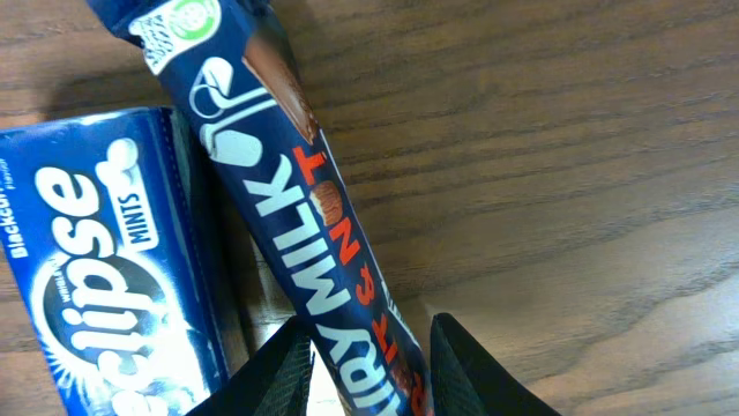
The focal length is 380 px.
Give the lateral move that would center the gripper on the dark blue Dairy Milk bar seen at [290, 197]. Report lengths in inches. 0.6 to the left
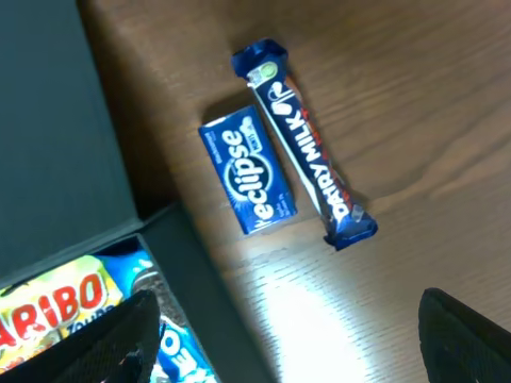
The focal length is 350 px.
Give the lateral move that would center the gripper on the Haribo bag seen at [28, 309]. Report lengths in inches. 6.9 to the left
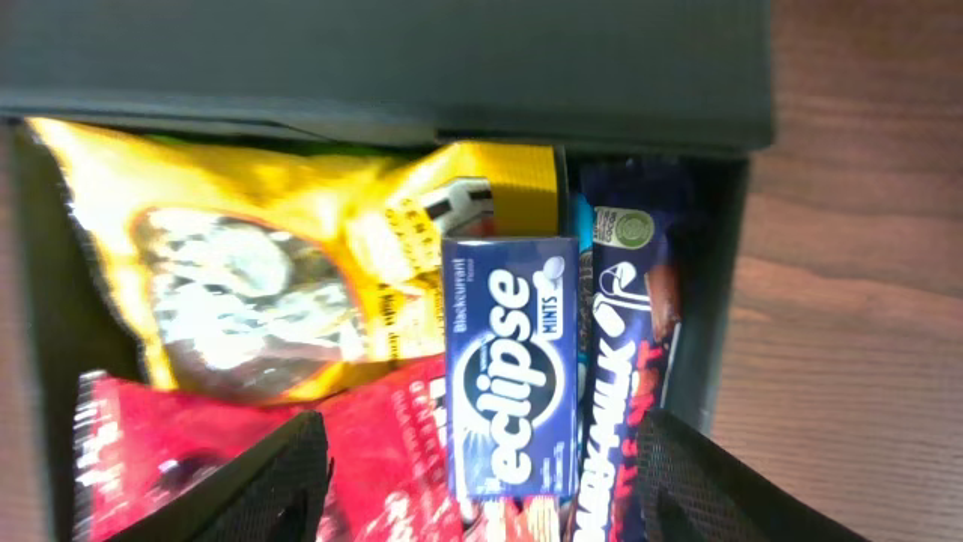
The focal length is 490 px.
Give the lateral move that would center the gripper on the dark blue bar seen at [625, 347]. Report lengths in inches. 1.6 to the right
